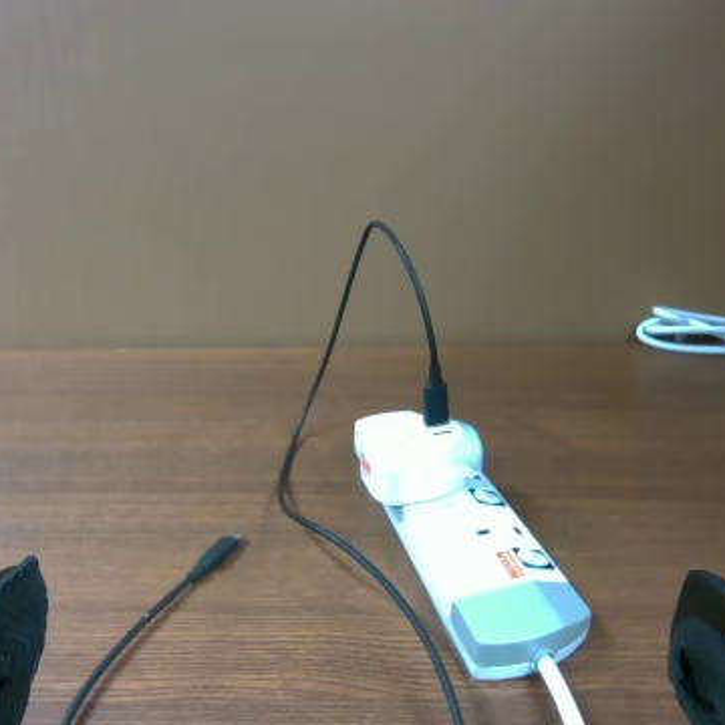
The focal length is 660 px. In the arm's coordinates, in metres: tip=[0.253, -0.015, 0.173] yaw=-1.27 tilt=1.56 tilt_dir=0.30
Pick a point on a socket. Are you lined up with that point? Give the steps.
Socket: at (498, 574)
Spot straight below the gripper: below the picture
Offset right in the picture ≈ 0.068 m
Offset up in the picture ≈ 0.174 m
Picture right, in the arm's axes = (cos(yaw), sin(yaw)) = (cos(-1.27), sin(-1.27)) = (0.296, -0.955)
Picture up, in the arm's axes = (-sin(yaw), cos(yaw)) = (0.955, 0.296)
Move = offset right × picture right + offset up × picture up = 0.068 × (0.296, -0.955) + 0.174 × (0.955, 0.296) = (0.186, -0.013) m
Target = tip + move = (0.253, -0.015) + (0.186, -0.013) = (0.439, -0.028) m
Distance to move = √(0.186² + (-0.013)²) = 0.186 m
Lined up (within 0.02 m)? 0.186 ≥ 0.02, so no
